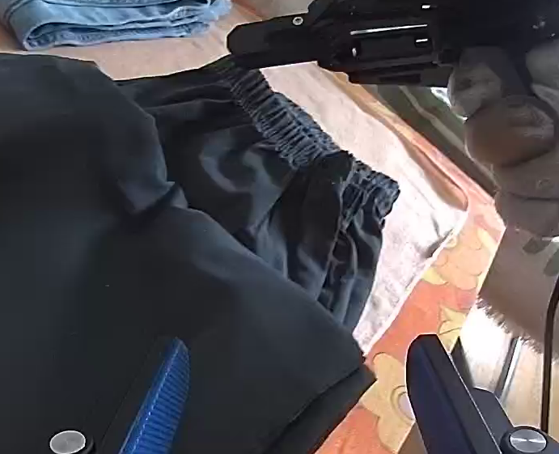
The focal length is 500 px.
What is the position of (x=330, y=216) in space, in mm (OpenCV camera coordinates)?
(27, -6, 267)

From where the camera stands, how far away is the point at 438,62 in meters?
0.232

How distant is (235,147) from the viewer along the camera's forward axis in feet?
0.888

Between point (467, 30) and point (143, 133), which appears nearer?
point (467, 30)

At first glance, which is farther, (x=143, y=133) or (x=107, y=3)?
(x=107, y=3)

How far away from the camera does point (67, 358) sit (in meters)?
0.166

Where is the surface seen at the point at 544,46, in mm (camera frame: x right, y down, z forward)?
(118, -80, 189)

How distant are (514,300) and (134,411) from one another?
2.043ft

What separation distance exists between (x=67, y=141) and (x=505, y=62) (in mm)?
204

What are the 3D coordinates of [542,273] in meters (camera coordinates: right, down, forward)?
(0.338, 0.062, 0.575)

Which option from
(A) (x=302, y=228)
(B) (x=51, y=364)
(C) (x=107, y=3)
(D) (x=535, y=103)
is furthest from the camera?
(C) (x=107, y=3)

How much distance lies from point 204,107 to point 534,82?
0.584 feet

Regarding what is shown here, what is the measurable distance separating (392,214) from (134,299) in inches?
10.41

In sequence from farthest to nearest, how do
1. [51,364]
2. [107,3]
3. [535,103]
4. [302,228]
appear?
[107,3], [302,228], [535,103], [51,364]

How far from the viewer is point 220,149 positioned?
0.876 ft

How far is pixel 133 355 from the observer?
0.579 feet

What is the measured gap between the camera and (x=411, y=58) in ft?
0.765

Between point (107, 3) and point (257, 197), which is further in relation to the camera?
point (107, 3)

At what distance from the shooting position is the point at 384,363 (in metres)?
0.279

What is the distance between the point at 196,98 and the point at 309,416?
0.188 metres

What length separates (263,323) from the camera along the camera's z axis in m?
0.196

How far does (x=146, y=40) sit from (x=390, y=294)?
30.4 cm

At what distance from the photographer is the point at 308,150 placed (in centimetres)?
28.7
